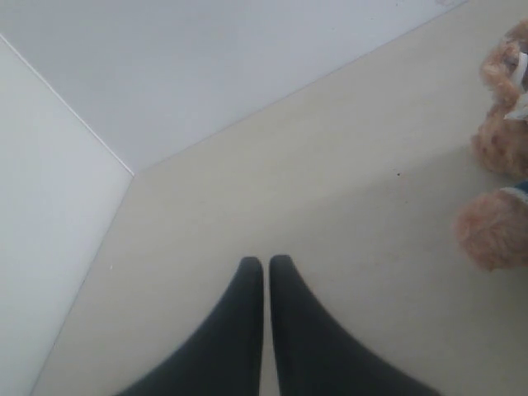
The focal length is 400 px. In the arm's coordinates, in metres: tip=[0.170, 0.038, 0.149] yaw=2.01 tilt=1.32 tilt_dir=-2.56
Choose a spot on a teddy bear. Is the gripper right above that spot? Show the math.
Teddy bear: pixel (500, 148)
Spot straight below the gripper: below the picture
Error right in the picture: about 0.119 m
Error up in the picture: about 0.172 m
Picture right, in the arm's axes = (cos(yaw), sin(yaw)) = (cos(2.01), sin(2.01)) = (-0.425, 0.905)
Picture up, in the arm's axes = (-sin(yaw), cos(yaw)) = (-0.905, -0.425)
Move = error right * picture right + error up * picture up = 0.119 * (-0.425, 0.905) + 0.172 * (-0.905, -0.425) = (-0.206, 0.035) m
New position = tip + move = (0.170, 0.038) + (-0.206, 0.035) = (-0.036, 0.073) m
Distance to move = sqrt((-0.206)^2 + 0.035^2) = 0.209 m
Lined up (within 0.02 m)? 0.209 >= 0.02, so no
